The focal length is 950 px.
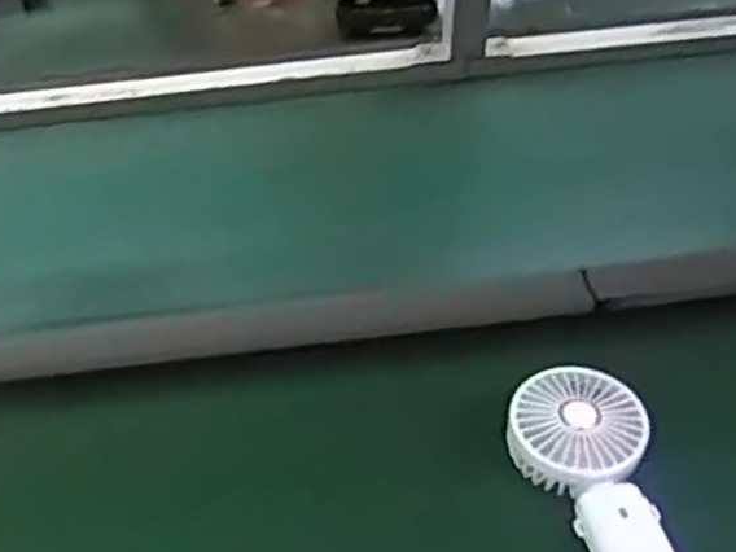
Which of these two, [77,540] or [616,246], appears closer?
[77,540]

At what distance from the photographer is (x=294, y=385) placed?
74.8 cm

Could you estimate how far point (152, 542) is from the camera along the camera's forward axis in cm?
76.0

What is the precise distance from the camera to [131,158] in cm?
79.1

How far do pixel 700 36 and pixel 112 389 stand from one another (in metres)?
0.72

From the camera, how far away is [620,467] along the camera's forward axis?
0.60 meters

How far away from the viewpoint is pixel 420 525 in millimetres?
736

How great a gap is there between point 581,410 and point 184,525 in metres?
0.34

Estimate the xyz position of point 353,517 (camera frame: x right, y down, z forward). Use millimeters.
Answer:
(-13, 197, 748)

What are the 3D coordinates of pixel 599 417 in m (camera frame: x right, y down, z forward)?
(0.148, 0.094, 0.621)

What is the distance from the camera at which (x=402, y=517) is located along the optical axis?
0.74m

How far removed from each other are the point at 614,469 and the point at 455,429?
0.15m

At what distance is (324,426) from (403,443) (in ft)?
0.21

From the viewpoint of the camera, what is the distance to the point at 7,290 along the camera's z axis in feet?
2.46

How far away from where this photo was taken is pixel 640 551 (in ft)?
1.86

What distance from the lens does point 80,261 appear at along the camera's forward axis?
75.9 cm

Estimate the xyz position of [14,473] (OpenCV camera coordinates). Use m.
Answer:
(-0.292, 0.163, 0.745)

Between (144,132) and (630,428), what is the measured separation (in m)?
0.47

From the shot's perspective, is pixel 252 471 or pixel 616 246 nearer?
pixel 252 471

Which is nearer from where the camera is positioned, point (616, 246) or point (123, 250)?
point (123, 250)

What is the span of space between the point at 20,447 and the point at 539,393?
1.376 ft
